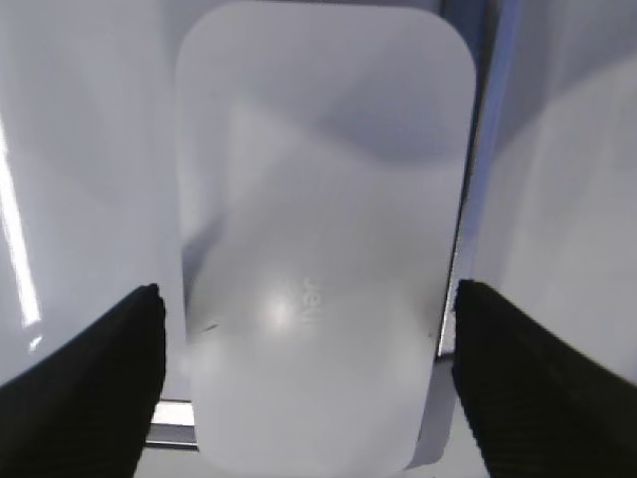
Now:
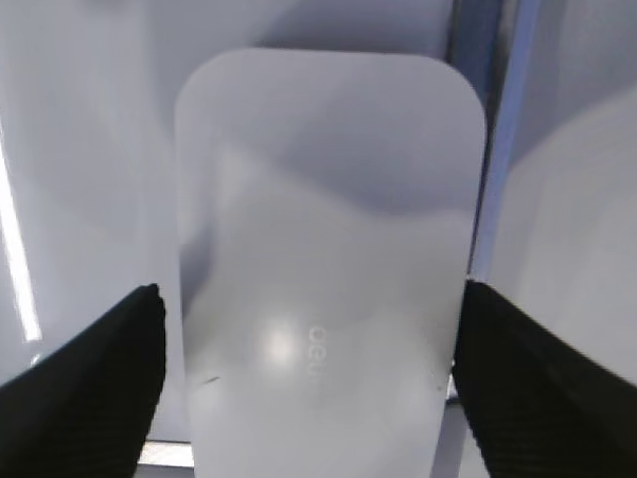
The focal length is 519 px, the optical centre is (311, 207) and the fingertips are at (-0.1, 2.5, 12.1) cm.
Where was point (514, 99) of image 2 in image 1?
[505, 58]
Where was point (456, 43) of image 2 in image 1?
[449, 1]
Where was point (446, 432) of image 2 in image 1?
[436, 389]
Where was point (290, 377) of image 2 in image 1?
[287, 333]
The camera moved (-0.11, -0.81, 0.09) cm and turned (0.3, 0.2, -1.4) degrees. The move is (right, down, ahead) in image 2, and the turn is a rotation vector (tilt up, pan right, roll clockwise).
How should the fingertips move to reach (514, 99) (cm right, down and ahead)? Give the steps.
Same point in image 1: (505, 58)
Lens distortion: small
Corrected for the turn = (505, 58) rotated by (-0.3, -0.2, 1.4) degrees = (506, 66)
Disparity in y = 66 - 99 = -33 px
Pixels from centre = 66 - 207 = -141 px
Depth = (focal length * move down - pixels from centre * move ahead) / disparity = (519 * (-0.81) - (-141) * 0.09) / (-33) = (-420.39 - (-12.69)) / (-33) = -407.7 / (-33) = 12.4 cm
Right of the camera = (x - centre x) * depth / focal length = (514 - 311) * 12.4 / 519 = 4.9 cm
Down from the camera = (y - centre y) * depth / focal length = (99 - 207) * 12.4 / 519 = -2.6 cm
Offset = (right, down, depth) - fingertips = (4.9, -2.6, 12.4) - (-0.1, 2.5, 12.1) = (5.0, -5.1, 0.3) cm
If I closed now, would that point be between the fingertips? no
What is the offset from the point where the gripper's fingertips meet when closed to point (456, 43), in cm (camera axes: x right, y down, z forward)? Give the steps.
Same point in image 1: (449, 1)
Lens distortion: small
Corrected for the turn = (449, 1) rotated by (-0.3, -0.2, 1.4) degrees = (452, 8)
Disparity in y = 8 - 43 = -35 px
Pixels from centre = 8 - 207 = -199 px
Depth = (focal length * move down - pixels from centre * move ahead) / disparity = (519 * (-0.81) - (-199) * 0.09) / (-35) = (-420.39 - (-17.91)) / (-35) = -402.48 / (-35) = 11.5 cm
Right of the camera = (x - centre x) * depth / focal length = (456 - 311) * 11.5 / 519 = 3.2 cm
Down from the camera = (y - centre y) * depth / focal length = (43 - 207) * 11.5 / 519 = -3.6 cm
Offset = (right, down, depth) - fingertips = (3.2, -3.6, 11.5) - (-0.1, 2.5, 12.1) = (3.3, -6.1, -0.6) cm
If I closed now, would that point be between the fingertips? no
